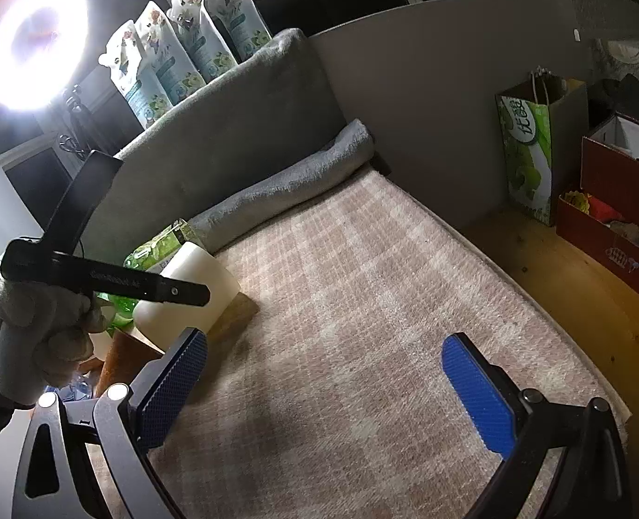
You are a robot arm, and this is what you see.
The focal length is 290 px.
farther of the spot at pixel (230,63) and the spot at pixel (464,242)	the spot at pixel (230,63)
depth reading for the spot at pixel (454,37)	307 millimeters
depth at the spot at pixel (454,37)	306 millimeters
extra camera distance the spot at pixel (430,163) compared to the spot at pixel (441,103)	57 millimeters
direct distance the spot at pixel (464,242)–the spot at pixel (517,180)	383 millimeters
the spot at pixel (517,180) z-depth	435 millimeters
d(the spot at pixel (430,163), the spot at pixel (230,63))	369 millimeters
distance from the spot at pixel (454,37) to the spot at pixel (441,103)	120 millimeters
